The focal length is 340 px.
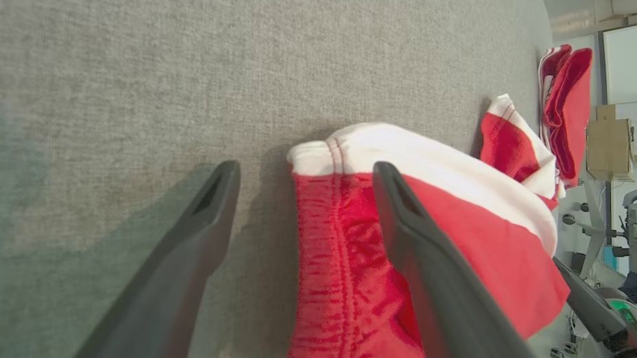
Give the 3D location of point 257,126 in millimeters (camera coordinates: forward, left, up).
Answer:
(123, 23, 20)

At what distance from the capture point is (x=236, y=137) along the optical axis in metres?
0.117

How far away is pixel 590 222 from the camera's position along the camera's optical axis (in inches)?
91.65

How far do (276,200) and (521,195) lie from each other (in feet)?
0.546

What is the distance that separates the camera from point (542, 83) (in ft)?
1.350

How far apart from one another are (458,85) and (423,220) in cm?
18.9

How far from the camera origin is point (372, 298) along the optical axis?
0.119 m

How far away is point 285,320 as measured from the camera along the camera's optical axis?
0.462 ft

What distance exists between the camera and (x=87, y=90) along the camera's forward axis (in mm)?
84

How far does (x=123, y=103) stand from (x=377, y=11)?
0.137 m

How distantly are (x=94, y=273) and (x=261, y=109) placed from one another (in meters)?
0.075

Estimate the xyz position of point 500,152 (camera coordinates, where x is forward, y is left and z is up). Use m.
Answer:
(0.259, -0.137, 0.021)

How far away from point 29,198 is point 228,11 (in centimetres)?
8.3

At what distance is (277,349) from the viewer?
0.139m

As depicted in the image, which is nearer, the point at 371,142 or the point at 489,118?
the point at 371,142

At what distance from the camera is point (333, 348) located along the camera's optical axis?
4.21 inches

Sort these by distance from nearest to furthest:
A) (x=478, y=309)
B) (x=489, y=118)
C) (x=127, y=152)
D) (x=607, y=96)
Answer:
1. (x=478, y=309)
2. (x=127, y=152)
3. (x=489, y=118)
4. (x=607, y=96)

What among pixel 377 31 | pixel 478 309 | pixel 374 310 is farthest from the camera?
pixel 377 31

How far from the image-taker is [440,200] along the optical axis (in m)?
0.168

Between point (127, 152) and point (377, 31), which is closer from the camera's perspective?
point (127, 152)

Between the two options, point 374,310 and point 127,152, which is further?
point 374,310

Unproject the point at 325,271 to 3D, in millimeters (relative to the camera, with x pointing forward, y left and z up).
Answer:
(115, -2, -31)

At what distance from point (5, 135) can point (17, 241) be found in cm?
2.6
